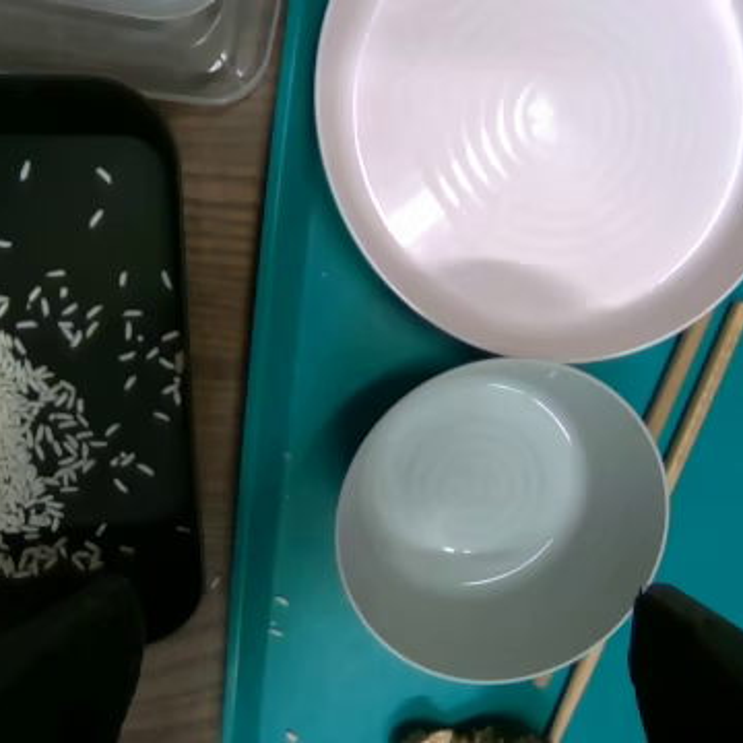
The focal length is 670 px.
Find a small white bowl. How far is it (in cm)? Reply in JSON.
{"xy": [504, 504], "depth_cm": 27.7}
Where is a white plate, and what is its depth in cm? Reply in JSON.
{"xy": [564, 137], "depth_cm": 25.6}
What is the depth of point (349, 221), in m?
0.23
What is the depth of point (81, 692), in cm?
7.8
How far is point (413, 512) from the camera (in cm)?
27.1
